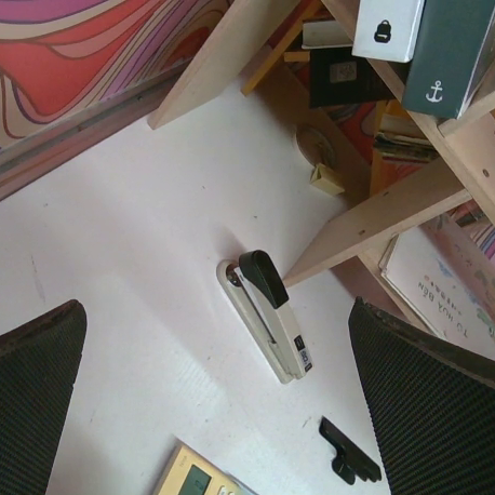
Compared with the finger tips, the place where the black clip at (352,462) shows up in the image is lower.
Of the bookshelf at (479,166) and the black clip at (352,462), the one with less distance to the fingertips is the bookshelf.
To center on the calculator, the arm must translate left.
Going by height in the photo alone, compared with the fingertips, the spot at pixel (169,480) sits lower.
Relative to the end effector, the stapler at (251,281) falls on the right.
